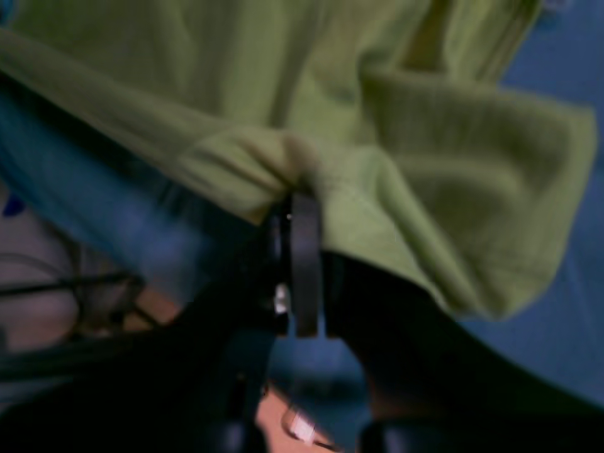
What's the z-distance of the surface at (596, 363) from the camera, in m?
Approx. 0.128 m

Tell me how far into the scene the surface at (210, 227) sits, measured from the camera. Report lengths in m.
Approx. 0.234 m

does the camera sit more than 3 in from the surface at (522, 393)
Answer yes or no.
No

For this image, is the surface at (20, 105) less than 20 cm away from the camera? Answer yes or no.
No

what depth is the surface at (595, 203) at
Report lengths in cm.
Approx. 13.3 cm

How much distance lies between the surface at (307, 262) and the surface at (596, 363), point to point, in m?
Approx. 0.127 m

